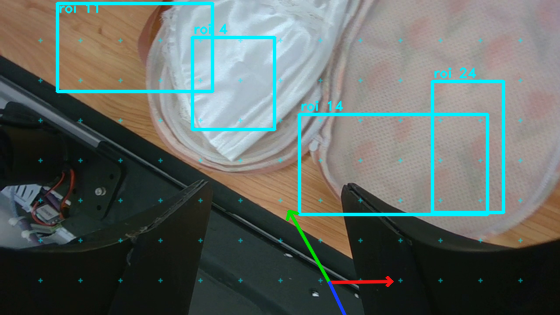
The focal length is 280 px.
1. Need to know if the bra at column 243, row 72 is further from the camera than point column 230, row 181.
no
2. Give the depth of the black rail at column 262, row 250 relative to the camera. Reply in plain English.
The black rail at column 262, row 250 lies at roughly 282 mm from the camera.
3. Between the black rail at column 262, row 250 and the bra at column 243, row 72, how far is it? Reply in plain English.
The bra at column 243, row 72 and the black rail at column 262, row 250 are 171 mm apart.
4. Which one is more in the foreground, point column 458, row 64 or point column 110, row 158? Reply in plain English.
In the comparison between point column 458, row 64 and point column 110, row 158, the closer to the camera is point column 458, row 64.
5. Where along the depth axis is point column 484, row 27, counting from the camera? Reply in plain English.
Judging by eye, point column 484, row 27 is 235 mm from the camera.
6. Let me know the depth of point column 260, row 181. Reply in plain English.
The depth of point column 260, row 181 is 285 mm.
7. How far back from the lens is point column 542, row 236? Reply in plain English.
Point column 542, row 236 is at a depth of 225 mm.
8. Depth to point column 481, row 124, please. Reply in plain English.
Point column 481, row 124 is at a depth of 236 mm.
